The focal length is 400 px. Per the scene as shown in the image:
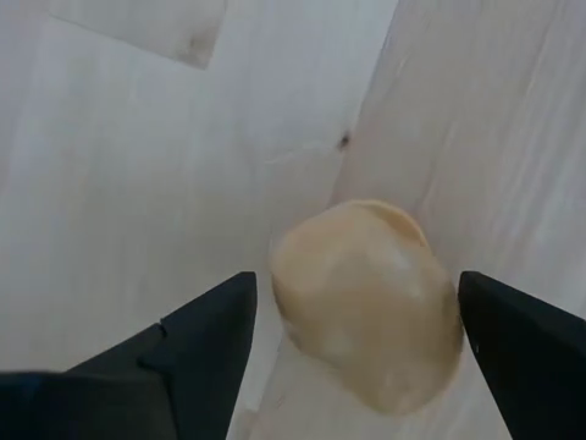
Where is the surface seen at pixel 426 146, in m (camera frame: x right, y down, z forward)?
(0.043, -0.023, 0.123)

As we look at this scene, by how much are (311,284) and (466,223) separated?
0.057 metres

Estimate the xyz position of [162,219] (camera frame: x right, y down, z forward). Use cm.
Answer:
(-4.0, 0.0, 12.5)

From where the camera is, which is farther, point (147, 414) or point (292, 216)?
point (292, 216)

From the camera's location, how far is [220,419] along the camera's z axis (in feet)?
0.269

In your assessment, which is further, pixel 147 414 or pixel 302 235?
pixel 302 235

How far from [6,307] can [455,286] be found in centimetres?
14.2

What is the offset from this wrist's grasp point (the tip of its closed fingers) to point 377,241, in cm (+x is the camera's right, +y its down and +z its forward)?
(0.4, -1.5, 0.0)

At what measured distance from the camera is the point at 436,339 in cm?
10.6

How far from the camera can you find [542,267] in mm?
126

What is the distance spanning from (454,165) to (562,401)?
0.077 meters

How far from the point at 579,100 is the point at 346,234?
0.090 m

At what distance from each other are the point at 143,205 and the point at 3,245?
0.044 m

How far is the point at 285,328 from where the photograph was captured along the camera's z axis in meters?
0.120

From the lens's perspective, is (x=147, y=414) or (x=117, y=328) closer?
(x=147, y=414)

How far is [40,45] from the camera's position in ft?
0.395

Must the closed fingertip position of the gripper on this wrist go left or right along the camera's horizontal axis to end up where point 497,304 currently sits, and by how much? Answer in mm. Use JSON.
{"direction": "right", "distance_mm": 26}

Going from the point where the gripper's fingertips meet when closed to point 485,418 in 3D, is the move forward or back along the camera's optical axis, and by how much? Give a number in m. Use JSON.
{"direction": "forward", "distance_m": 0.024}

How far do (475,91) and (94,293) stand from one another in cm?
13.5

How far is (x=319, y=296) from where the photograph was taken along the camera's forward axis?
4.25 inches

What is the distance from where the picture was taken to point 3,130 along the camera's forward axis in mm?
123

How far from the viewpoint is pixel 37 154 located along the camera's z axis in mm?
123

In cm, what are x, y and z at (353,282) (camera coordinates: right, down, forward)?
(1.7, 1.7, 10.7)

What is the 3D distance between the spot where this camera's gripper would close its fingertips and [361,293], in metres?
0.002

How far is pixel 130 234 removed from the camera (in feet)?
0.413
